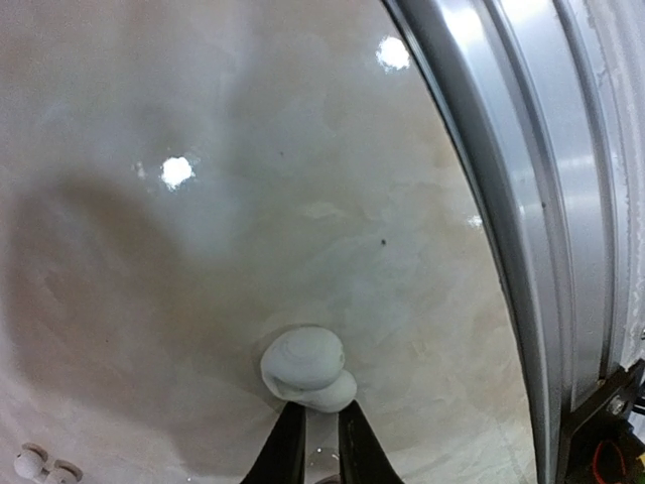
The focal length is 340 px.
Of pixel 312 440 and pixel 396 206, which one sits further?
pixel 312 440

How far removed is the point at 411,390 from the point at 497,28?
107 millimetres

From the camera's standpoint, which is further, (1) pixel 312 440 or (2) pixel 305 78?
(1) pixel 312 440

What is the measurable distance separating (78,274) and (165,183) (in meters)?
0.033

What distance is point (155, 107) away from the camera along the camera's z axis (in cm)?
6.1

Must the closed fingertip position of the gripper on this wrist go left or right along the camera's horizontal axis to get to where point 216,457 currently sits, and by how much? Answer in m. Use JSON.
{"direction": "left", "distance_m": 0.035}

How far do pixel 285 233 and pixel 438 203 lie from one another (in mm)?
37

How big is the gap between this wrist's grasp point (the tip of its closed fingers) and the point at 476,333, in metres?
0.054

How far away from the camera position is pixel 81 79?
56 millimetres

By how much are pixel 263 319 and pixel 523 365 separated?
0.101m

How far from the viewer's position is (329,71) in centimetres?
6.6

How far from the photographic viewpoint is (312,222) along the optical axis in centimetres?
7.6

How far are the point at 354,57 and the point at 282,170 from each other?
0.094ft

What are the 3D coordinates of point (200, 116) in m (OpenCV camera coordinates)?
(-0.024, -0.024, 0.064)

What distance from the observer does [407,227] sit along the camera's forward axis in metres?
0.080

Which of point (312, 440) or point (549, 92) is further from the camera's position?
point (312, 440)

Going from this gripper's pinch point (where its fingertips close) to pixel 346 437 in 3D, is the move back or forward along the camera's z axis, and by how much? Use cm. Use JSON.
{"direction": "back", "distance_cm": 2.0}

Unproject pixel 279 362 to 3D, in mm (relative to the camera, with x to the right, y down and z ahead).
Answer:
(-10, 32, 84)

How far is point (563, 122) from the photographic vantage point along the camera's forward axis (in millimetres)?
79

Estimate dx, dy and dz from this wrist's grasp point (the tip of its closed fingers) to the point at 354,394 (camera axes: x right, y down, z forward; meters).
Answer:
(0.010, -0.007, 0.000)

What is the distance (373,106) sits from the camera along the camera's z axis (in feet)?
0.228

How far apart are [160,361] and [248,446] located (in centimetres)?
4.3

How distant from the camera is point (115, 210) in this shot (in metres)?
0.066

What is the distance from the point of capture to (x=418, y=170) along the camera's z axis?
76 mm

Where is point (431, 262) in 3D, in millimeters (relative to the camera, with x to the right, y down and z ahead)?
(29, 7, 85)
